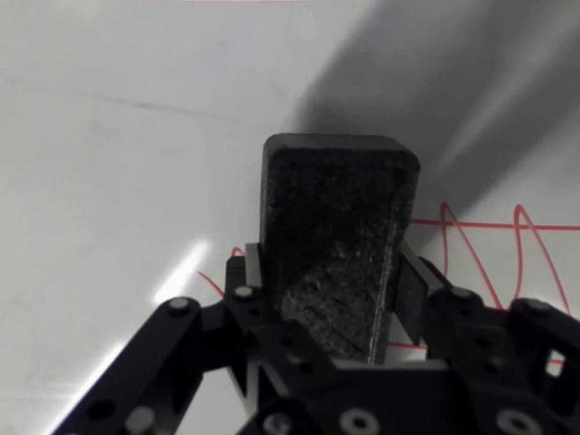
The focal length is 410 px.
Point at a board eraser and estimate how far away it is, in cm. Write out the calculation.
Position in the image: (339, 177)
Edge pixels: (260, 231), (399, 253)
Span in the image = √((399 - 260)² + (253 - 231)²) = 141 px
Real span ≈ 4.9 cm
Distance = focal length · real span / span in the image = 410 · 4.9 / 141 = 14.2 cm
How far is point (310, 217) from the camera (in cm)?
14.2
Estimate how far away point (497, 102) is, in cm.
16.6
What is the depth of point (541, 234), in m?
0.174
